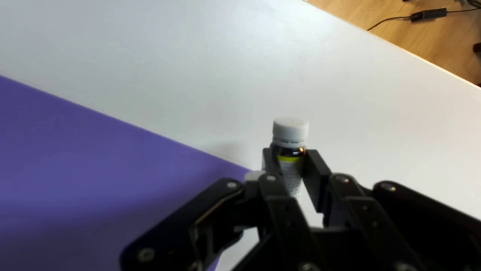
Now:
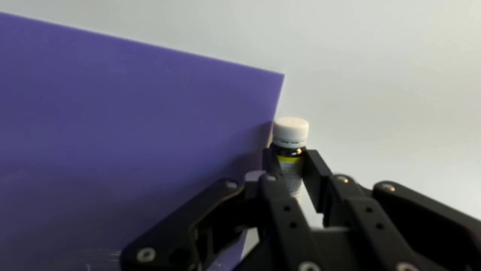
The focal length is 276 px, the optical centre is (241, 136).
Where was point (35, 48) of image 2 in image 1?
[72, 123]
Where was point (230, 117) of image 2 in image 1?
hidden
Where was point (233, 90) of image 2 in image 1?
[215, 176]
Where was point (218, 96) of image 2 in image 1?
[203, 179]
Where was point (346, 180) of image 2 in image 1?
on the gripper
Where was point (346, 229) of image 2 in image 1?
on the gripper
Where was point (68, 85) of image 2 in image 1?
[88, 154]
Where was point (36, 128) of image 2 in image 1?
[48, 183]
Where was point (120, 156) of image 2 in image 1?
[110, 216]
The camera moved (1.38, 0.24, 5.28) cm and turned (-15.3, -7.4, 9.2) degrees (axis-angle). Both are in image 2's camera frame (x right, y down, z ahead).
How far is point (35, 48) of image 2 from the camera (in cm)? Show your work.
In image 1: (72, 123)
Lens distortion: small
With the camera's turn undone = (72, 123) rotated by (15.3, 7.4, -9.2) degrees = (107, 74)
Disparity in x = 107 - 35 = 72 px
Pixels from centre = 107 - 241 = -134 px
Depth = (focal length * move right - pixels from centre * move ahead) / disparity = (276 * 1.38 - (-134) * 5.28) / 72 = (380.88 - (-707.52)) / 72 = 1088.4 / 72 = 15.1 cm
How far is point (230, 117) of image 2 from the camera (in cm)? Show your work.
In image 1: hidden, so can't triangulate
Estimated depth: about 18.3 cm
